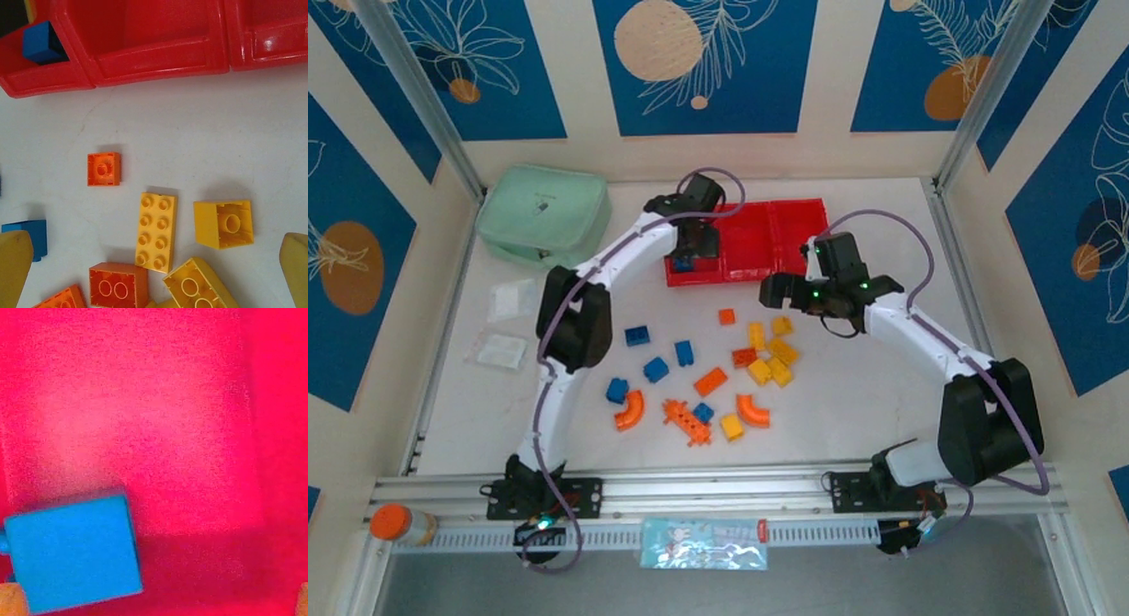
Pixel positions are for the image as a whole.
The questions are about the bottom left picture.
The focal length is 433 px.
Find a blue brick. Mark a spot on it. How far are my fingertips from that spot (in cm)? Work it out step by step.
Where the fingertips would meet: pixel (161, 605), depth ≈ 9.4 cm
Blue brick: pixel (71, 550), depth ≈ 13.4 cm
Ahead = object depth - fingertip depth = 13.4 - 9.4 = 4.0 cm
Right of the fingertips ≈ -2.7 cm
Down from the fingertips ≈ -0.2 cm
Distance = √(ahead² + right² + down²) = √(4.0² + (-2.7)² + (-0.2)²) = 4.8 cm
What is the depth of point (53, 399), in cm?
16.5
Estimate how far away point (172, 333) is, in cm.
16.7
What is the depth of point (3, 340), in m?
0.165
